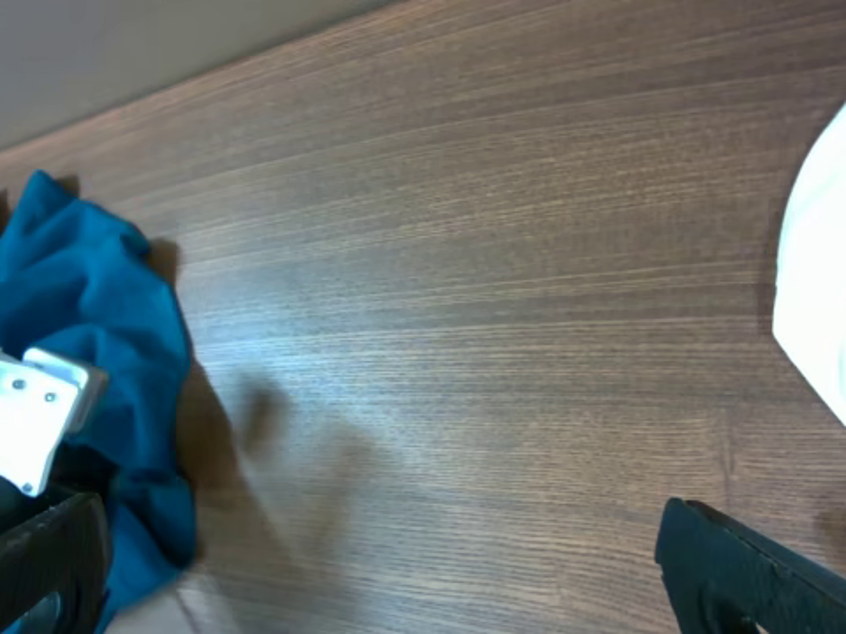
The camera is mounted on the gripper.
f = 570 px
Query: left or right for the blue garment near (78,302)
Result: Left.
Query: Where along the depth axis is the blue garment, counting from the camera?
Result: 45.0 centimetres.
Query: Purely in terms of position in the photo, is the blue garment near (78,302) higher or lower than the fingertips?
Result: Higher.
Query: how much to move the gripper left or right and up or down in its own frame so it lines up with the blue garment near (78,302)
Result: 25.4 centimetres to the left, 10.6 centimetres down.
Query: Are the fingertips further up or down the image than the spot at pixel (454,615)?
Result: Up.
